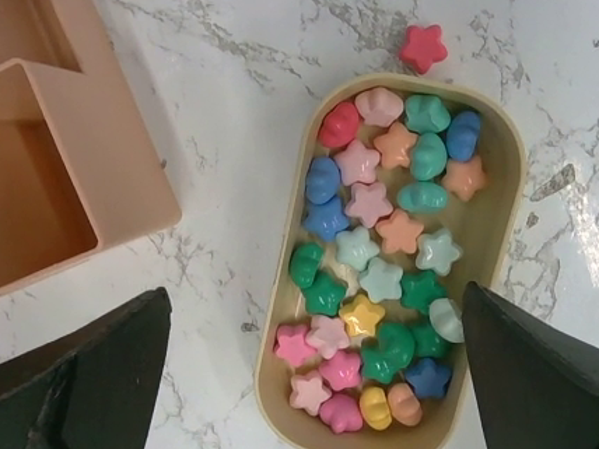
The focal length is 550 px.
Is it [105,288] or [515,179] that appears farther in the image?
[105,288]

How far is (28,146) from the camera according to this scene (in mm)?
307

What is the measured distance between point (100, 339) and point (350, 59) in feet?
0.72

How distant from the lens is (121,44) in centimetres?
30.6

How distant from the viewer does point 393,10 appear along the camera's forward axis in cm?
28.0

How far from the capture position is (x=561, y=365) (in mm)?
89

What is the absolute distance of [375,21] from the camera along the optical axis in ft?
0.93

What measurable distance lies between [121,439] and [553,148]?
247 millimetres

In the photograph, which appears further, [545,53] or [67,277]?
[67,277]

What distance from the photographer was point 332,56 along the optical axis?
28.8 cm

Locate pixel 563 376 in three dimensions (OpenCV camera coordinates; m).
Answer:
(0.043, 0.025, 0.086)

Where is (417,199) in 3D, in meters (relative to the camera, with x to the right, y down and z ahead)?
(0.058, -0.012, 0.267)

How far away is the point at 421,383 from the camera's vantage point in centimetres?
28.4

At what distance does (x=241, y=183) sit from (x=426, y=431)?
0.16 meters

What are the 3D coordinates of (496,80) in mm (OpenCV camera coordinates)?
(100, -73, 276)

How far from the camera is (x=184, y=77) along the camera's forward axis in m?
0.30

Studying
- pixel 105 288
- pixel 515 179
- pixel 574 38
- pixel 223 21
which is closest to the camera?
pixel 515 179

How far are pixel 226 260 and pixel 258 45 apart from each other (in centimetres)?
11.9

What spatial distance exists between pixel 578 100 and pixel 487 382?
201mm

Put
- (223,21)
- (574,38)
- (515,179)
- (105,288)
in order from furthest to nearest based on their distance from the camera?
1. (105,288)
2. (223,21)
3. (574,38)
4. (515,179)

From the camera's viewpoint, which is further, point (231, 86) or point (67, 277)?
point (67, 277)

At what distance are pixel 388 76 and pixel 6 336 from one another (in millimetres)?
279

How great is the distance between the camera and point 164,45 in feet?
0.99
